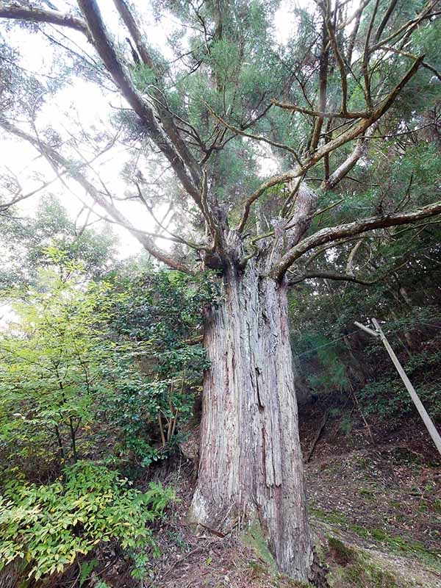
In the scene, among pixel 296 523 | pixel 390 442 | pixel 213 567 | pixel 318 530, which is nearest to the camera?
pixel 213 567

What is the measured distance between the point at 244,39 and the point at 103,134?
2.60 m

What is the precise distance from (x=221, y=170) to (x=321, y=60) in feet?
6.03

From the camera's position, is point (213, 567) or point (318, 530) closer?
point (213, 567)

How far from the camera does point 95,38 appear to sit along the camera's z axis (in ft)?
7.14

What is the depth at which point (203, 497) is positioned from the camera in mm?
2207

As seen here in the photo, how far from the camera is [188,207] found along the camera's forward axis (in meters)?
5.49

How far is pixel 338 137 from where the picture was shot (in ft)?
9.10

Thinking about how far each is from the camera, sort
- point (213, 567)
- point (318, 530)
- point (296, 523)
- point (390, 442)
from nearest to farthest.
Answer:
point (213, 567), point (296, 523), point (318, 530), point (390, 442)

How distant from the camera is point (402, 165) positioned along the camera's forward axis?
13.4 ft

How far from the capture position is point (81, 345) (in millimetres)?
2217

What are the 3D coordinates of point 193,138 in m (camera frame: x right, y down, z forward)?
(-0.37, -2.12, 3.32)

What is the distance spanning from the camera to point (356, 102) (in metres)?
3.96

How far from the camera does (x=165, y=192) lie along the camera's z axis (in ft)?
18.8

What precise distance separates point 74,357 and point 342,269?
7.19m

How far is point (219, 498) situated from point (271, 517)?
478 millimetres

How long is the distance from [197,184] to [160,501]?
11.6 ft

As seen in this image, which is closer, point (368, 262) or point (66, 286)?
point (66, 286)

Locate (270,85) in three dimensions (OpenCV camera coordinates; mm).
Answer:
(645, -2711, 3168)

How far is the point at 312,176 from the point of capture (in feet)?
17.8

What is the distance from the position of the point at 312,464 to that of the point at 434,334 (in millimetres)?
4288

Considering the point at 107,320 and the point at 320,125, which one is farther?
the point at 107,320

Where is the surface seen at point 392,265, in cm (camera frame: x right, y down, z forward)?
(385, -63, 546)
